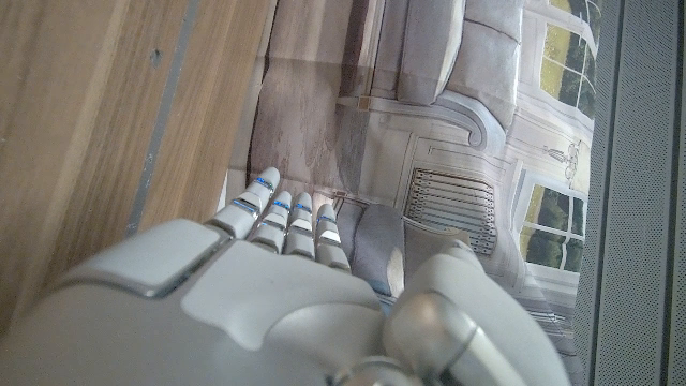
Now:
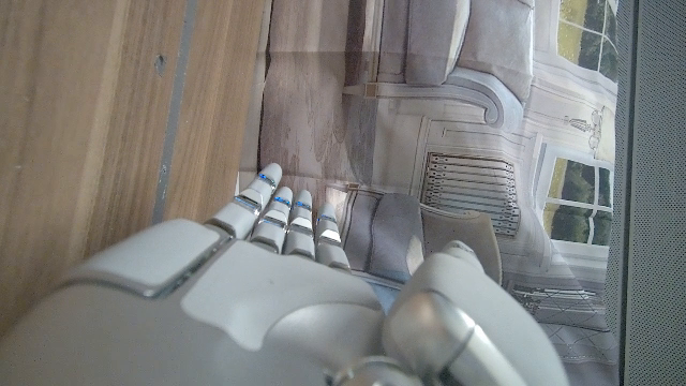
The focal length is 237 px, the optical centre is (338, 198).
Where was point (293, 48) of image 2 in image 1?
[291, 56]
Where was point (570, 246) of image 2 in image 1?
[543, 269]
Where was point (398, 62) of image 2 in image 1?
[391, 79]
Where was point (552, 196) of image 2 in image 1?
[529, 221]
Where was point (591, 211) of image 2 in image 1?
[564, 238]
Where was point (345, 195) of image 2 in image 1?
[332, 202]
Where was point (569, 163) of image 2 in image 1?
[546, 191]
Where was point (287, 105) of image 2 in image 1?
[282, 109]
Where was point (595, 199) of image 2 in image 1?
[568, 227]
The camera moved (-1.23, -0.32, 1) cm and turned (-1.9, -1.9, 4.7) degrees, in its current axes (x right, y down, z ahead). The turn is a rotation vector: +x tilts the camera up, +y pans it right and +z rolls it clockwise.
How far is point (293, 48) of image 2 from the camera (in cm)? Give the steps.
Same point in image 1: (291, 56)
Lens distortion: small, but non-square pixels can throw off triangulation
Depth by eye ~ 48.6 cm
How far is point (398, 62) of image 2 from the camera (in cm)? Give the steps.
Same point in image 1: (391, 79)
Lens distortion: small, but non-square pixels can throw off triangulation
Depth by eye ~ 45.5 cm
